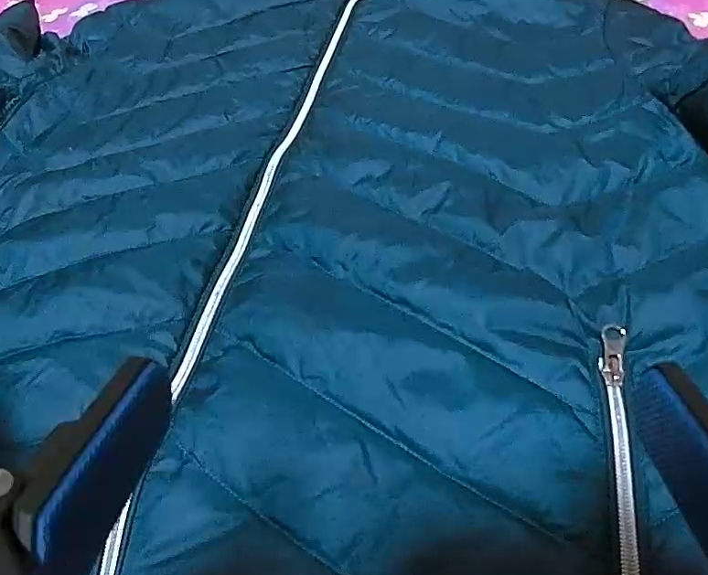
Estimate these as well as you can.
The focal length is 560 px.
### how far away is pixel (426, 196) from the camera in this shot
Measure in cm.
Around 26.7 centimetres.

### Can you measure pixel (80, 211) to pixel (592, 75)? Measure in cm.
Around 33.0 centimetres.

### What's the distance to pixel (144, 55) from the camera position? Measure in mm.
Around 411 millimetres.

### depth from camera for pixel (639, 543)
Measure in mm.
Around 161 millimetres.

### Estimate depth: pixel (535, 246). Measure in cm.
Around 24.0 centimetres.

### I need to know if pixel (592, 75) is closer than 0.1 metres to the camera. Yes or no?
No.

